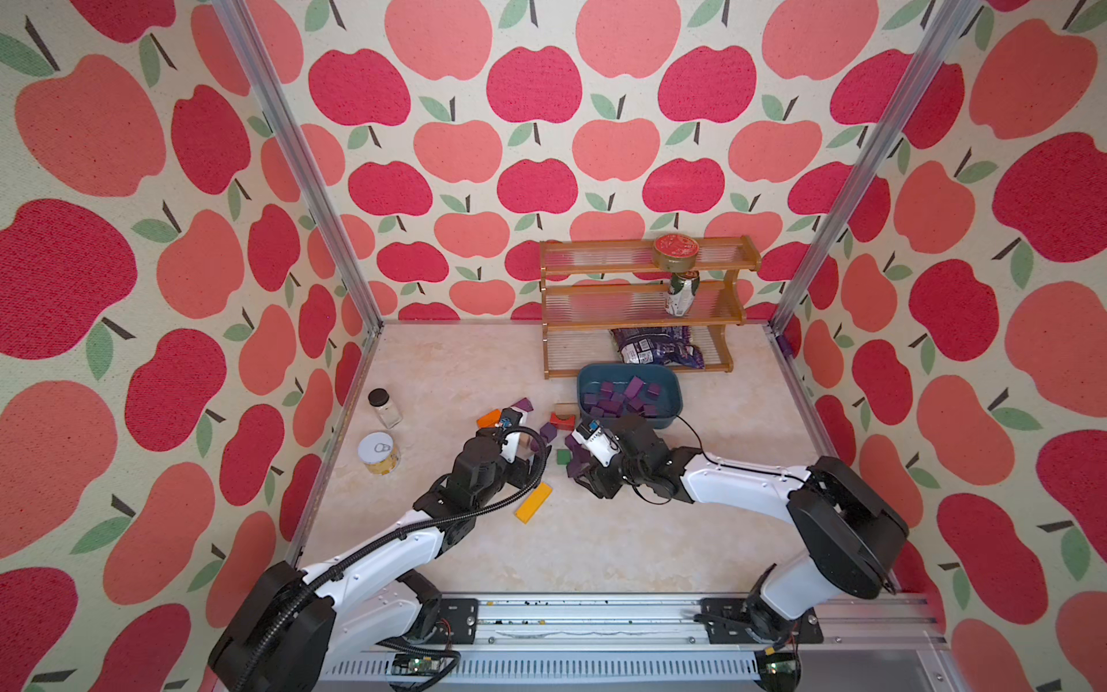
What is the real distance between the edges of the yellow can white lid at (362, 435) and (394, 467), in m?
0.10
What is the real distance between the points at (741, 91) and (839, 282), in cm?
49.7
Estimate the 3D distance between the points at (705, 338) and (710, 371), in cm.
12.3
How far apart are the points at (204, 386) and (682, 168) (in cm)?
100.0
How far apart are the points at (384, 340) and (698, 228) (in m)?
0.90
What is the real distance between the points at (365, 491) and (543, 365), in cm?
50.4
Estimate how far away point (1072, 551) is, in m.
0.55
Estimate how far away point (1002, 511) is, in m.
0.64
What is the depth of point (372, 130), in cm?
87.2
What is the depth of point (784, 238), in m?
1.06
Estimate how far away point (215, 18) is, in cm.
69.3
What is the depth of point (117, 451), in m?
0.53
